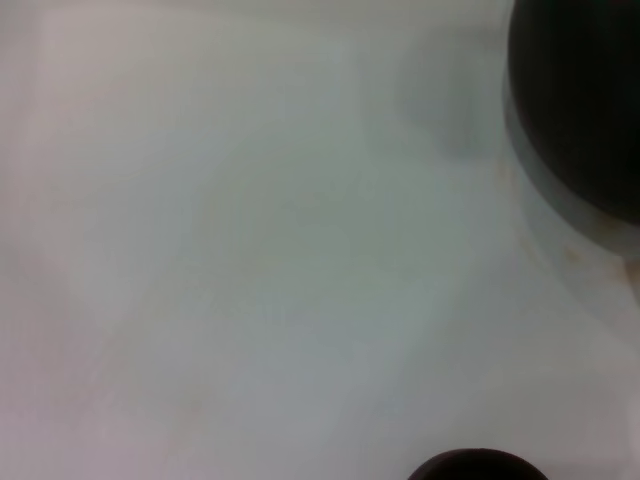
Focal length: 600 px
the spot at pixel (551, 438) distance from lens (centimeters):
21
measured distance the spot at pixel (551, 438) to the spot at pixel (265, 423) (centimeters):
10
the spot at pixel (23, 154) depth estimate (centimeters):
22
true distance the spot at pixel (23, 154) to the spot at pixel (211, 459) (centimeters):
12
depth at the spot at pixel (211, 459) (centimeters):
20
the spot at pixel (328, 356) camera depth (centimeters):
21
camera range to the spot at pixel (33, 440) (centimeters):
19
